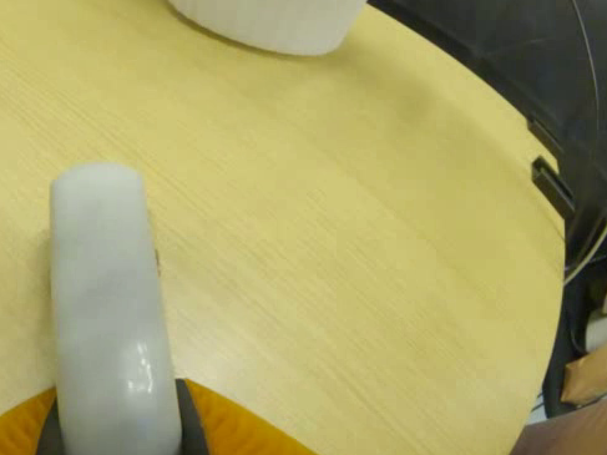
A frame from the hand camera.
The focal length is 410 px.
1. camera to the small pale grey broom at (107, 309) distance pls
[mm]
The small pale grey broom at (107, 309) sits about 104 mm away.
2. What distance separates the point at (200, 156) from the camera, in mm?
213 mm, roughly.
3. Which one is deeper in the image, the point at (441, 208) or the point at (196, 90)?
The point at (441, 208) sits farther back.
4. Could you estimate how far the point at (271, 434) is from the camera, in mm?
I'd estimate 107 mm.
